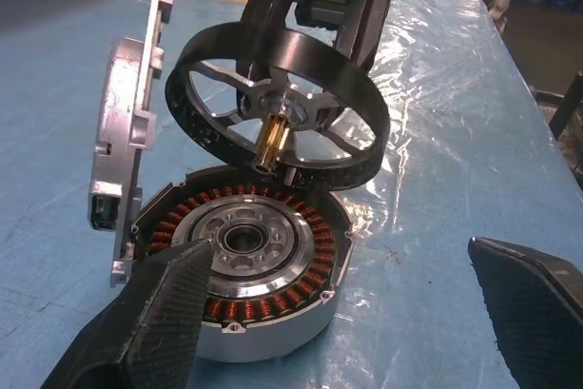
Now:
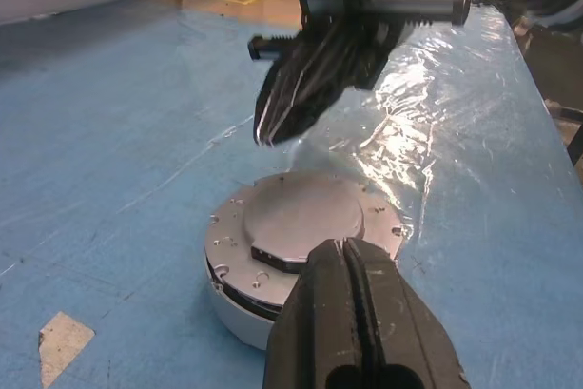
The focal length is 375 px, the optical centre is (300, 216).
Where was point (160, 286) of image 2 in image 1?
[84, 293]
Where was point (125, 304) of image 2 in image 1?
[38, 318]
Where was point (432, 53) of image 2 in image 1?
[406, 31]
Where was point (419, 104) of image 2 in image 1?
[393, 81]
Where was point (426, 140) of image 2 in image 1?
[401, 118]
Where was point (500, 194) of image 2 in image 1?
[482, 173]
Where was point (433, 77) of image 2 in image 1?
[407, 54]
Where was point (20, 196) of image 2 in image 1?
out of view
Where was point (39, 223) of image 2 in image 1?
out of view
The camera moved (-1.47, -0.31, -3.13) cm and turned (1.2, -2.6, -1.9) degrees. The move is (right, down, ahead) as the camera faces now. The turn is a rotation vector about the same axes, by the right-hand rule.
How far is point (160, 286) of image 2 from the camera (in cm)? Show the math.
In image 1: (84, 293)
Lens distortion: small
With the camera's turn undone = (84, 293) rotated by (-1.2, 2.6, 1.9) degrees = (103, 292)
Parallax in x = 103 − 160 = -57 px
Pixels from centre = 103 − 300 = -197 px
Depth = (focal length × move right − pixels from centre × move ahead) / parallax = (375 × (-1.47) − (-197) × (-3.13)) / (-57) = (-551.25 − 616.61) / (-57) = -1167.86 / (-57) = 20.5 cm
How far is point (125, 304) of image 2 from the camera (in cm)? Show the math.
In image 1: (38, 318)
Lens distortion: small
With the camera's turn undone = (38, 318) rotated by (-1.2, 2.6, 1.9) degrees = (58, 315)
Parallax in x = 58 − 125 = -67 px
Pixels from centre = 58 − 300 = -242 px
Depth = (focal length × move right − pixels from centre × move ahead) / parallax = (375 × (-1.47) − (-242) × (-3.13)) / (-67) = (-551.25 − 757.46) / (-67) = -1308.71 / (-67) = 19.5 cm
